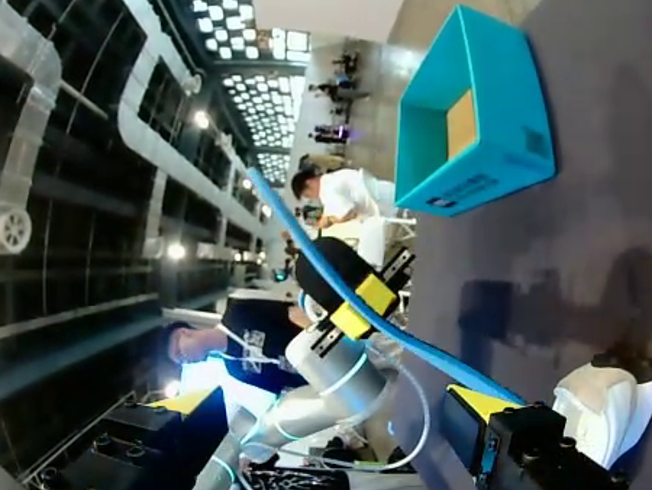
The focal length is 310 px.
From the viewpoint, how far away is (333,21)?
4.713 metres

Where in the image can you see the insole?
(344, 293)

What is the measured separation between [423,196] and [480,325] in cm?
26.7

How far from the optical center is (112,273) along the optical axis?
455.6 centimetres

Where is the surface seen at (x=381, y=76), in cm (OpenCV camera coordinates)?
(100.7, -321.6, 507.4)

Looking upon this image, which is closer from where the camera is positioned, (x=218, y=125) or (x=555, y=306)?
(x=555, y=306)

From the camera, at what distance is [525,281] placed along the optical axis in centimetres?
39.0

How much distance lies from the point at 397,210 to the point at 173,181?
5.653m

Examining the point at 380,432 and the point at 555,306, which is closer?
the point at 555,306

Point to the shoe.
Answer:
(599, 415)

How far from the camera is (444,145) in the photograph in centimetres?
70.7

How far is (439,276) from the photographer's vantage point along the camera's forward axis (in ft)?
2.319

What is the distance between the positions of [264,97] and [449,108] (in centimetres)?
766.4

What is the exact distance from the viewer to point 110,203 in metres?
4.321

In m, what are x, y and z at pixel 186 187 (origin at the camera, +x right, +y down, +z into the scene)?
(-3.254, -1.400, 6.542)

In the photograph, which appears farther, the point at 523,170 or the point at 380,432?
the point at 380,432

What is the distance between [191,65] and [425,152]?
713.3 cm

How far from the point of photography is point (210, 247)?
748.3 centimetres

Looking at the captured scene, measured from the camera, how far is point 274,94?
714.7 centimetres
